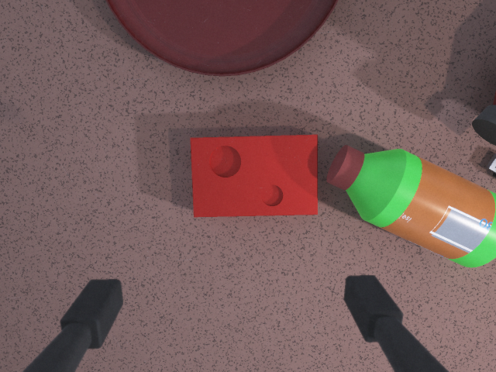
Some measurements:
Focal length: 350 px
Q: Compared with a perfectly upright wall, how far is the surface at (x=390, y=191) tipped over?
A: ~56 degrees
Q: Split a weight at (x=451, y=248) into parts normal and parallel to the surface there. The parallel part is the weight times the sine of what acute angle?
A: ~45 degrees
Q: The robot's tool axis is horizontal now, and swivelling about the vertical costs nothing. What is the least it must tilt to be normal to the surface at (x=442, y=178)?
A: ~46 degrees
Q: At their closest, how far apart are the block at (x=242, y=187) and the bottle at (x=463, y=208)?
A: ~0.7 cm
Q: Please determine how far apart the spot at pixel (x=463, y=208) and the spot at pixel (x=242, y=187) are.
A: ~14.8 cm
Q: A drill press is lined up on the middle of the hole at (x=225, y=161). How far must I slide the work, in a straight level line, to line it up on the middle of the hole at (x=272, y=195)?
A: ~4.3 cm
